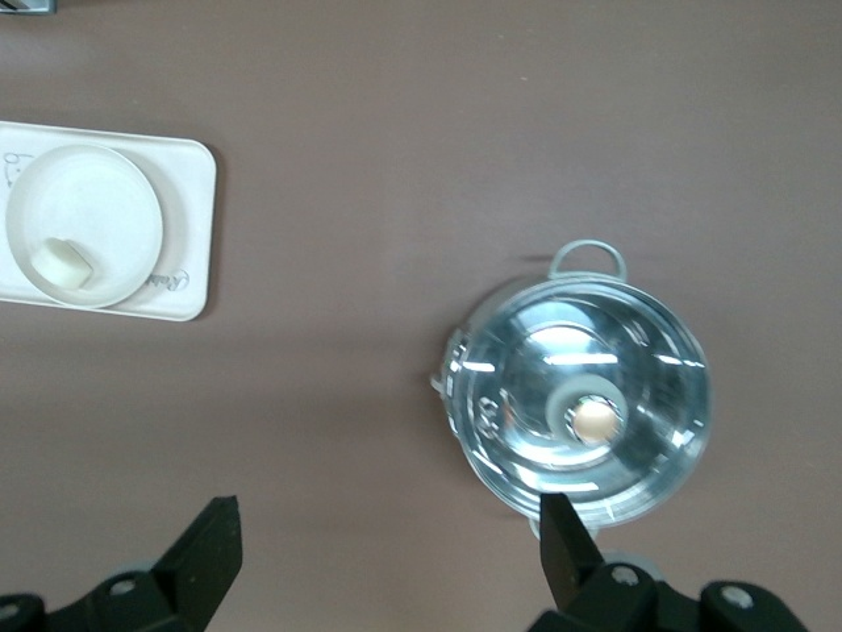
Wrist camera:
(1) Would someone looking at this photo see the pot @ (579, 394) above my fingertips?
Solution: yes
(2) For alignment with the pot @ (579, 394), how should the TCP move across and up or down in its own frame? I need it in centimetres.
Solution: 14.9 to the right and 3.9 down
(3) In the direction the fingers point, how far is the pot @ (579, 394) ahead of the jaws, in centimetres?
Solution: 27.6
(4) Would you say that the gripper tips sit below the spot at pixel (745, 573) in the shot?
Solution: no
